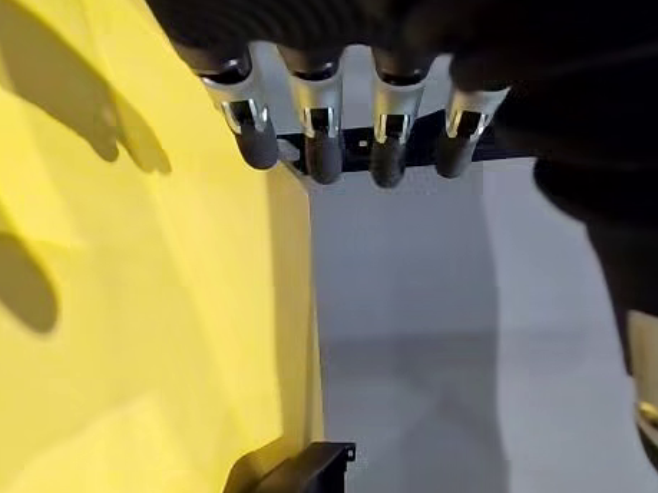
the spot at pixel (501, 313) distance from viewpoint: 29.4 inches
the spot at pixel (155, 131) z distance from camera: 9.3 inches
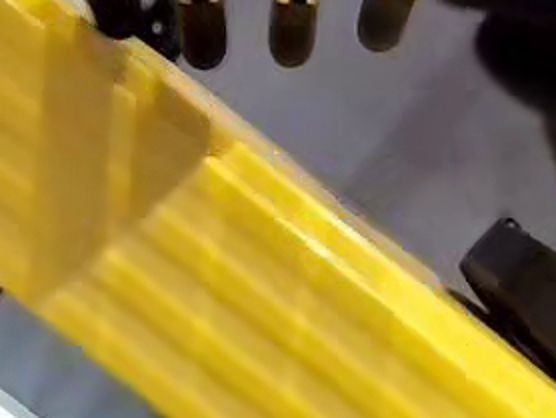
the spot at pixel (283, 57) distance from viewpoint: 7.4 inches
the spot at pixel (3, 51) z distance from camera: 5.2 inches
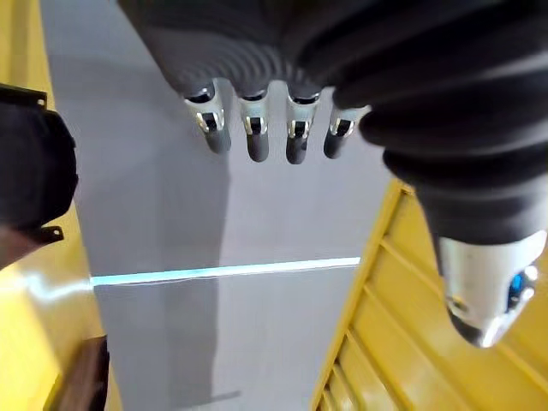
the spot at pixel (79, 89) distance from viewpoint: 21.8 inches
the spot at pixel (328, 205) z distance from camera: 35.8 inches
